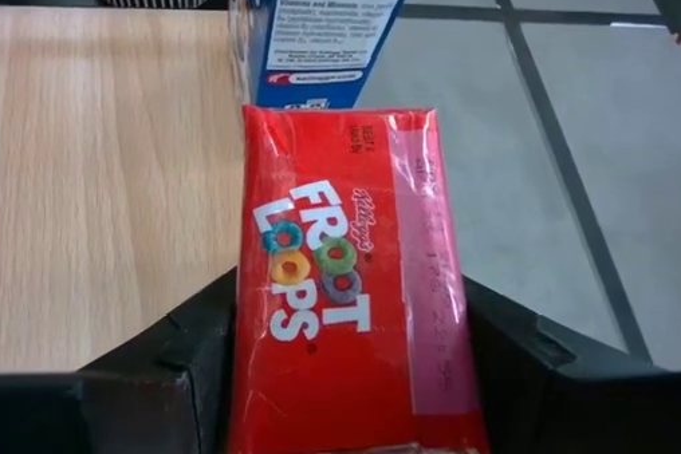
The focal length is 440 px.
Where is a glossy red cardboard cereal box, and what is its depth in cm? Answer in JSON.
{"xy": [355, 382], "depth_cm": 7.7}
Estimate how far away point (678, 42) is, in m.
1.836
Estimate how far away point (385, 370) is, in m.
0.078
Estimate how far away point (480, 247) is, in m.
1.299
